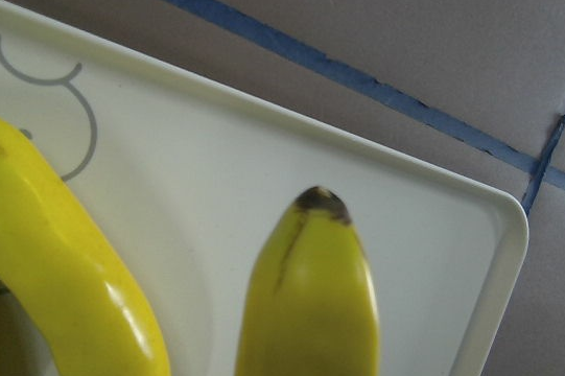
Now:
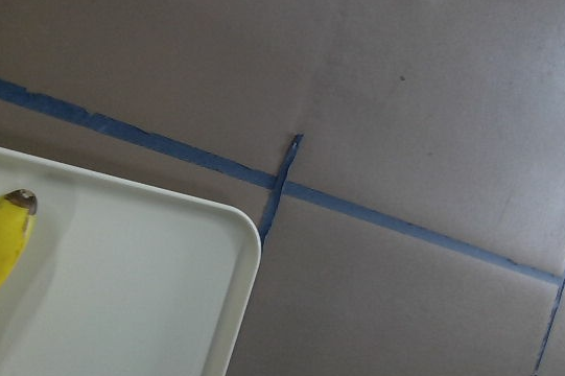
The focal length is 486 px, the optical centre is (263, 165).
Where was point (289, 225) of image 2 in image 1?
[545, 214]
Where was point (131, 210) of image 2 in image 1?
[407, 191]
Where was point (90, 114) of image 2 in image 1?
[381, 85]
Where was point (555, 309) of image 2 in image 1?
out of view
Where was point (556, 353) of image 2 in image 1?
out of view
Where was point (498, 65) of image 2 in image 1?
out of view
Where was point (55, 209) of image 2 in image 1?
[343, 187]
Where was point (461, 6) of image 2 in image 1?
out of view
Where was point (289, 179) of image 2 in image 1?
[552, 164]
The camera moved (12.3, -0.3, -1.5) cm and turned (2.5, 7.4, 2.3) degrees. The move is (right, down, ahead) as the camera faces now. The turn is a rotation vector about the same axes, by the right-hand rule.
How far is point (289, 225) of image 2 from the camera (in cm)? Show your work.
In image 1: (545, 214)
Lens distortion: small
Corrected for the turn = (545, 214) rotated by (-2.5, -7.4, -2.3) degrees = (470, 222)
Parallax in x = 470 - 289 = 181 px
Pixels from centre = 470 - 263 = 207 px
Depth = (focal length * move right - pixels from centre * move ahead) / parallax = (486 * 12.3 - 207 * (-1.5)) / 181 = (5977.8 - (-310.5)) / 181 = 6288.3 / 181 = 34.7 cm
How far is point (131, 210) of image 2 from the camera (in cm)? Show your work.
In image 1: (407, 191)
Lens distortion: small
Corrected for the turn = (407, 191) rotated by (-2.5, -7.4, -2.3) degrees = (343, 207)
Parallax in x = 343 - 131 = 212 px
Pixels from centre = 343 - 263 = 80 px
Depth = (focal length * move right - pixels from centre * move ahead) / parallax = (486 * 12.3 - 80 * (-1.5)) / 212 = (5977.8 - (-120)) / 212 = 6097.8 / 212 = 28.8 cm
